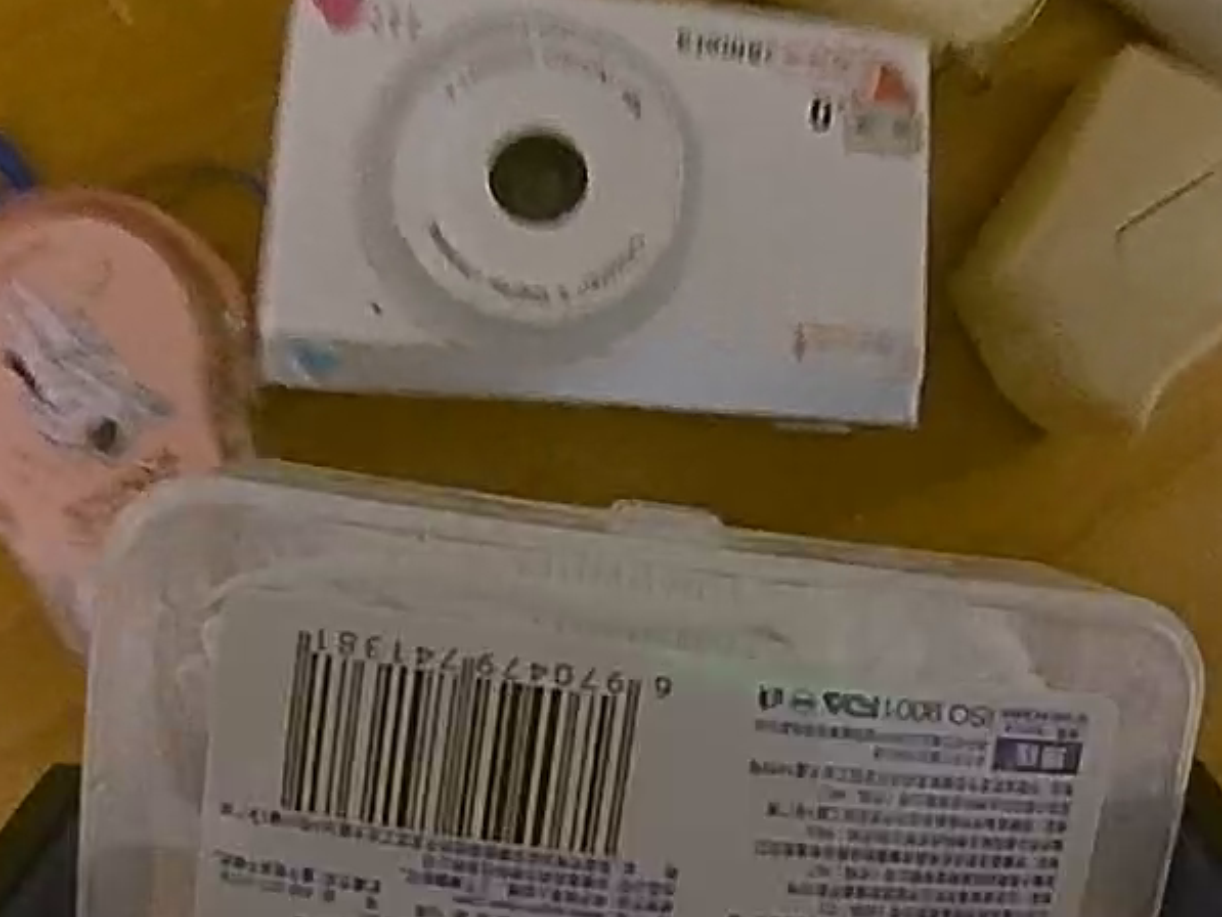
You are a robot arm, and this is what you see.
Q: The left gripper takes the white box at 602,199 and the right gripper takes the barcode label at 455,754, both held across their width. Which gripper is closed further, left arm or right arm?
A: Right arm
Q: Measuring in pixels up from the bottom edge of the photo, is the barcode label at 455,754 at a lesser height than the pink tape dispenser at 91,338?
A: Yes
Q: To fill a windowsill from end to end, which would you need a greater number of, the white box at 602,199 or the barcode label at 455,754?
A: The barcode label
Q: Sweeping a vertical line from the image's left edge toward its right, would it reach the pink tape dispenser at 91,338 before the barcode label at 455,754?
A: Yes
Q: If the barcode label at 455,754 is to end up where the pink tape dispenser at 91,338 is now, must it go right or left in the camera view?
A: Left
